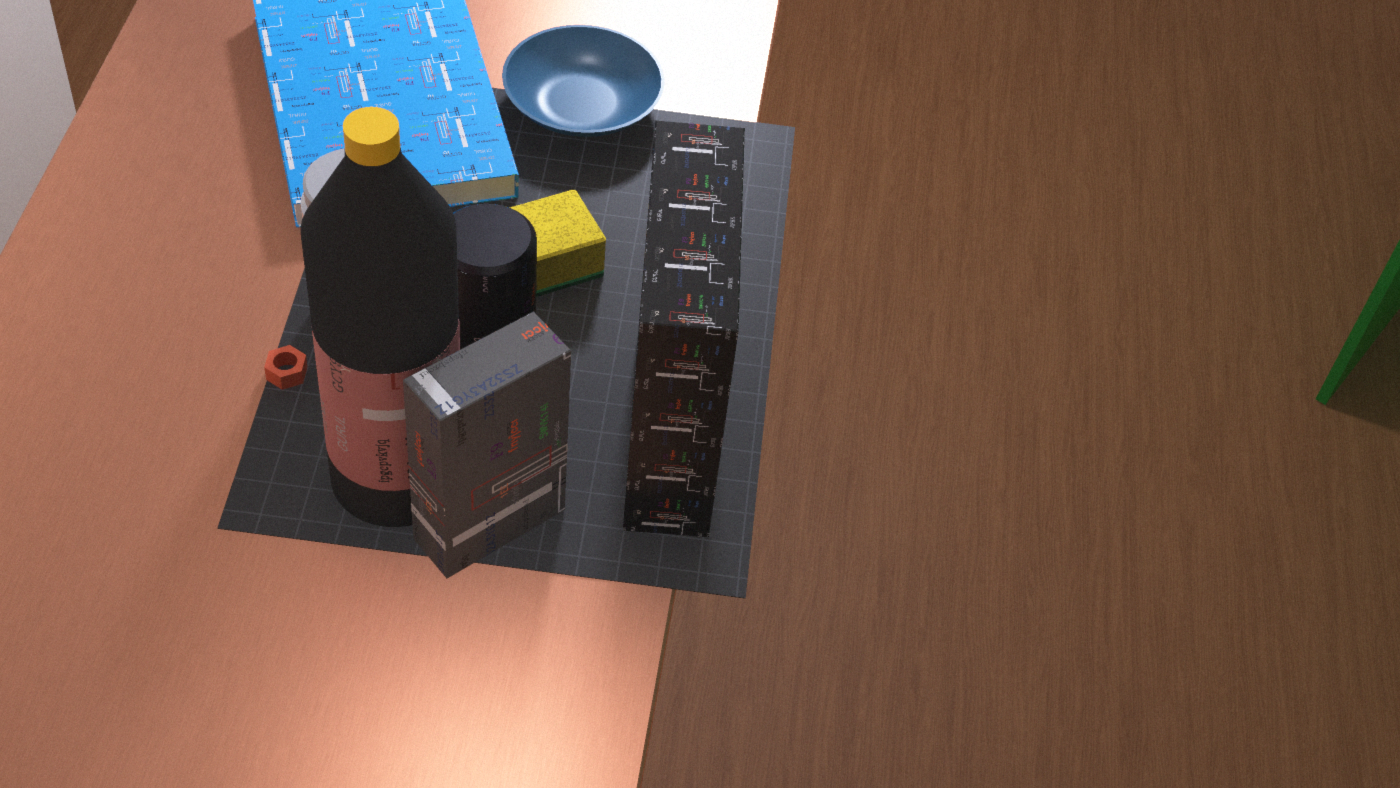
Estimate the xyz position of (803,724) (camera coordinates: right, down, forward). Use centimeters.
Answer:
(10.8, 34.6, 193.7)

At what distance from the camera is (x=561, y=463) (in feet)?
3.885

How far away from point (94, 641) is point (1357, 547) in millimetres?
1517

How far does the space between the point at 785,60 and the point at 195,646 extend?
1.660 meters

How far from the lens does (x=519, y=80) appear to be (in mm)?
1475

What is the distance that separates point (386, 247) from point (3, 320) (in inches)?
16.37

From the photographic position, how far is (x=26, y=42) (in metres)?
1.736

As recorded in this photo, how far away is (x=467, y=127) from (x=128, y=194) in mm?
257

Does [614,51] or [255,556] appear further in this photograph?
[614,51]

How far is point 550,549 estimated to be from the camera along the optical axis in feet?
3.961

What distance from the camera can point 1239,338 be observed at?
2.342 meters

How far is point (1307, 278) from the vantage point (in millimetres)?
2421

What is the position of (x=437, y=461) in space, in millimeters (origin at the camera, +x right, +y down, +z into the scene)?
(-155, 40, 1096)

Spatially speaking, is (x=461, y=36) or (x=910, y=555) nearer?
(x=461, y=36)

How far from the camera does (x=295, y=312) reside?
51.96 inches

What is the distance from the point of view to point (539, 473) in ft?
3.853
